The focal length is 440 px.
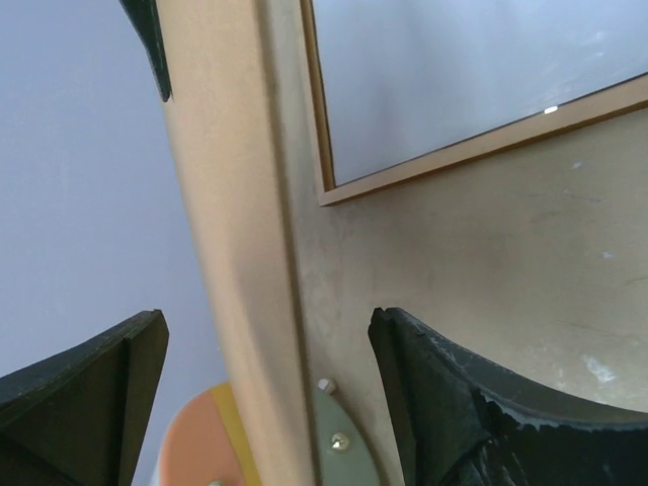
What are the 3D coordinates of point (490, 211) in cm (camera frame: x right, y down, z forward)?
(14.9, -2.9, 40.0)

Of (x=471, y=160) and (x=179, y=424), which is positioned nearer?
(x=471, y=160)

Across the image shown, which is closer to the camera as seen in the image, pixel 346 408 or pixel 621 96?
pixel 621 96

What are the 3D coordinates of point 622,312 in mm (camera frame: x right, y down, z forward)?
(215, 50, 326)

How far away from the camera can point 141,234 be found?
61.8 centimetres

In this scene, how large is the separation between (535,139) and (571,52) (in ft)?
0.219

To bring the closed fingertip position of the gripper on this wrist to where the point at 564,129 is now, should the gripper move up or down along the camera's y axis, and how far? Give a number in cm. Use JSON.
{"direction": "up", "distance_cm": 11.4}

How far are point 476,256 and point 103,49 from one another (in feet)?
1.977

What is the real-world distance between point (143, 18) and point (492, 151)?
0.976ft

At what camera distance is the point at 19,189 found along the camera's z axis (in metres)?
0.534

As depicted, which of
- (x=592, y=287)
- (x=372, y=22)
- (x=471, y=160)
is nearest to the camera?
(x=592, y=287)

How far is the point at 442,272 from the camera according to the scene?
44.3 cm

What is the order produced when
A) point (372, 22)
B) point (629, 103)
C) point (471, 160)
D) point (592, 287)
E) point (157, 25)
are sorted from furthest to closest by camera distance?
point (372, 22) > point (471, 160) > point (592, 287) > point (629, 103) > point (157, 25)

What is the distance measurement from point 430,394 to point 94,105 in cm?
66.2

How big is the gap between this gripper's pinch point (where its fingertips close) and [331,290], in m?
0.436

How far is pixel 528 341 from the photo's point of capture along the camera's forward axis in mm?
380

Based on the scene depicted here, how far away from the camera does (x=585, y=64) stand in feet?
1.100

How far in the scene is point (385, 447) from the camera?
1.703 ft

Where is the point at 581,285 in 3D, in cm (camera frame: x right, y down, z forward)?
(19.8, 3.2, 34.6)

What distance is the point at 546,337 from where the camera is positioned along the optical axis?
36.8 centimetres

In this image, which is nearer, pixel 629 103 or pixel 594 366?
pixel 629 103

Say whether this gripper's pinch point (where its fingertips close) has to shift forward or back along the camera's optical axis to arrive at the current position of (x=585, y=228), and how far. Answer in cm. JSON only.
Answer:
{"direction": "forward", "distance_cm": 19.4}

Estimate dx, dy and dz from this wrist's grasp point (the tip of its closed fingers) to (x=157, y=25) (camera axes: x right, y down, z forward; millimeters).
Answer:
(-66, -135, 65)

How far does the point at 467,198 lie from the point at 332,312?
0.808 ft

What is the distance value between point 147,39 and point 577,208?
322 millimetres

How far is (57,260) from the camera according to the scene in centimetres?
54.6

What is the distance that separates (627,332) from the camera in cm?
32.4
